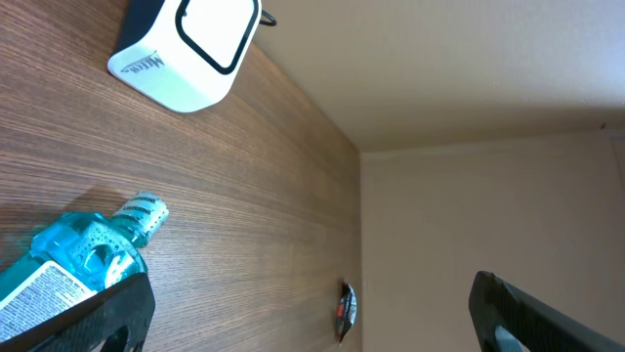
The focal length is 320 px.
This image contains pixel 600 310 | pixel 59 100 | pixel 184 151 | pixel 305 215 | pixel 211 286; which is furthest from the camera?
pixel 600 310

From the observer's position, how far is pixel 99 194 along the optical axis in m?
0.238

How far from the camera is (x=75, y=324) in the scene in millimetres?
65

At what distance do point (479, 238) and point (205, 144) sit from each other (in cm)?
77.5

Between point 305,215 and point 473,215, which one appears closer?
point 305,215

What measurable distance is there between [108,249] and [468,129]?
81.8 centimetres

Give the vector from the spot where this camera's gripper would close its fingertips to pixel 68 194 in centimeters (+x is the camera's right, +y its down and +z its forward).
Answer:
(-17.0, -2.2, 12.3)

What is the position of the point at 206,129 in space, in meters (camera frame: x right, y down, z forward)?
(-0.119, -0.052, 0.353)

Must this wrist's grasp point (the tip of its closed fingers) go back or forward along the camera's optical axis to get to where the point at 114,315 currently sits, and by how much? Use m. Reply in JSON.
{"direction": "back", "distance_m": 0.018}

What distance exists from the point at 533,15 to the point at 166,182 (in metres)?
0.503

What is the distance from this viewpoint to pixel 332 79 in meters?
0.579

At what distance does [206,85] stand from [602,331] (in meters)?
0.964

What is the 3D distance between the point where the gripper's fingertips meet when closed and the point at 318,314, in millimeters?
567

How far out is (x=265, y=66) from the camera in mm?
483

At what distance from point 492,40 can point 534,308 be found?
0.513m

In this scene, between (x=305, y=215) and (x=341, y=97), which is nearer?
(x=305, y=215)

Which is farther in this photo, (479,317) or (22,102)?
(22,102)

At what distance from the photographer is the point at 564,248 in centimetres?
76.6

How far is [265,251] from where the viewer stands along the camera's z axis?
1.477 ft

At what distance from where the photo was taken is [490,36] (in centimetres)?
46.3

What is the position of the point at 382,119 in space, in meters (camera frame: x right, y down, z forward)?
(0.163, -0.134, 0.749)

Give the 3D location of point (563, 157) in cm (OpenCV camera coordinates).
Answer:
(64.3, -4.8, 80.4)

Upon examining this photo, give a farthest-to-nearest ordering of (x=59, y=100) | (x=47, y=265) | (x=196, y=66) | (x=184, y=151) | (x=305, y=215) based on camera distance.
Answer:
(x=305, y=215) → (x=184, y=151) → (x=196, y=66) → (x=59, y=100) → (x=47, y=265)

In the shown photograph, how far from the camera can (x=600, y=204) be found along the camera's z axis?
2.489ft

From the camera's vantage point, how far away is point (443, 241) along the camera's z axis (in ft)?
2.870

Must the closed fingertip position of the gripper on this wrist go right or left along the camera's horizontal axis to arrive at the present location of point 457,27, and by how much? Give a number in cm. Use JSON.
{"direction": "right", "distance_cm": 20.5}

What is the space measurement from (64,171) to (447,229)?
0.869m
